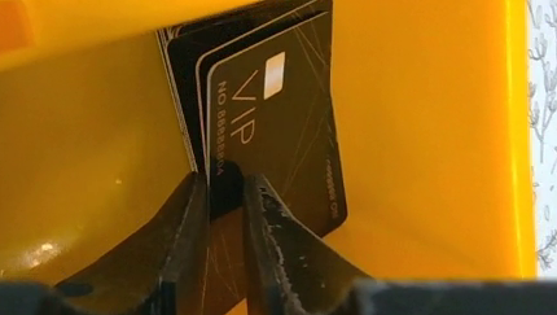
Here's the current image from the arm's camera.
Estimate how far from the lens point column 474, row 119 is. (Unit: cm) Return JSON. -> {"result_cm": 15.7}
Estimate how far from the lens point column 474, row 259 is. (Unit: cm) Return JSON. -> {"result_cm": 17.6}
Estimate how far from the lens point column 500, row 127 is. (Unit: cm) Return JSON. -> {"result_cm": 15.3}
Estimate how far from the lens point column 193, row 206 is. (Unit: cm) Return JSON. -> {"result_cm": 11.6}
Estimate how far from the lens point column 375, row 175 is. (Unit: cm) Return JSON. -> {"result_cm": 19.9}
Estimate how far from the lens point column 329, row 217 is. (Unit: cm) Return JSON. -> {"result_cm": 21.2}
